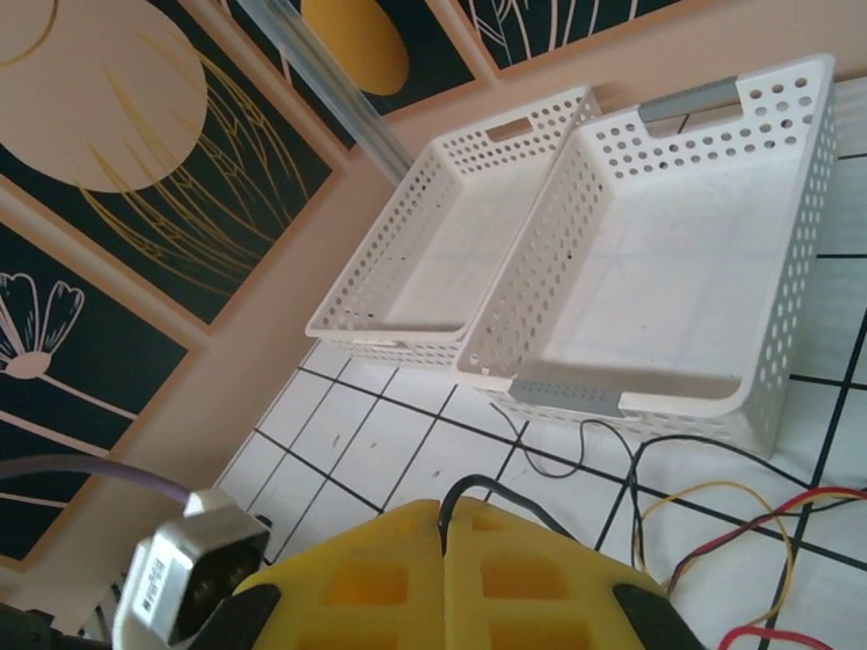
- the white basket at x=642, y=308 breadth: 8.3 in.
- estimated depth of the white basket at x=642, y=308: 17.1 in.
